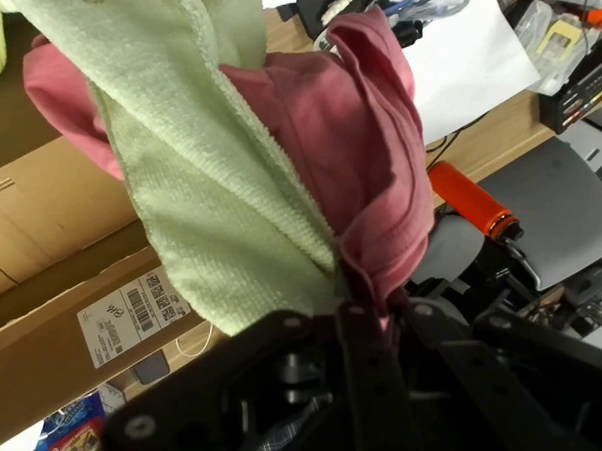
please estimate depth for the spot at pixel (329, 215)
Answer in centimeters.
16.3 centimeters

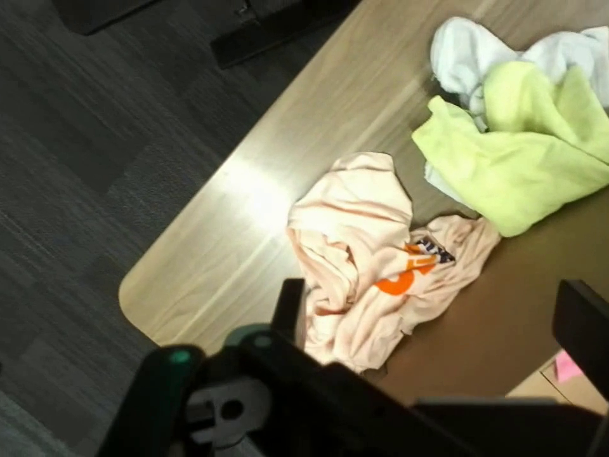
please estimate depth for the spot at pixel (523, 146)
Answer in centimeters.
48.4 centimeters

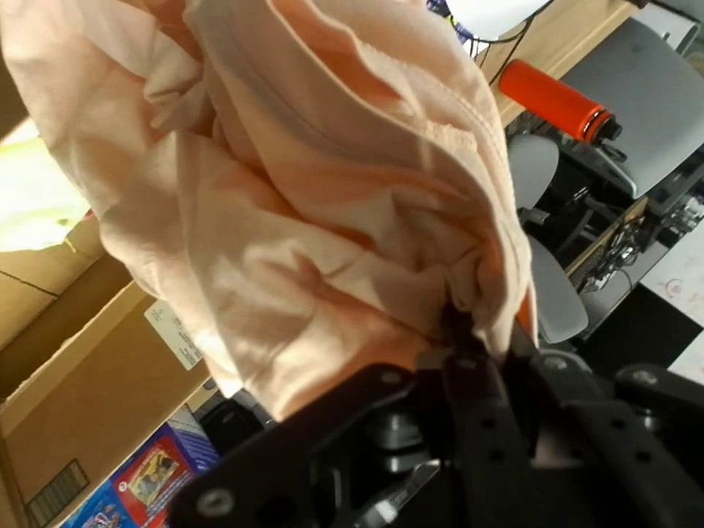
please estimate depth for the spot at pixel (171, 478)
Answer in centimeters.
88.8 centimeters

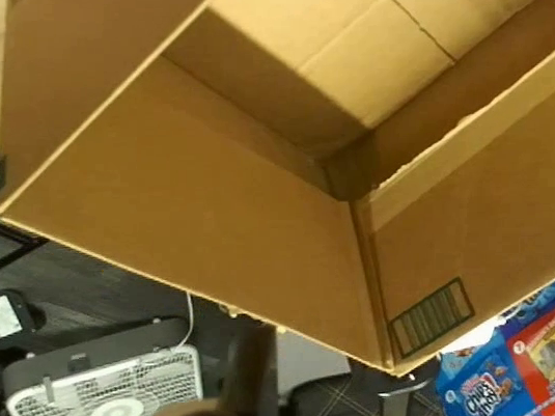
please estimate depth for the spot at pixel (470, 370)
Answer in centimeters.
88.7 centimeters

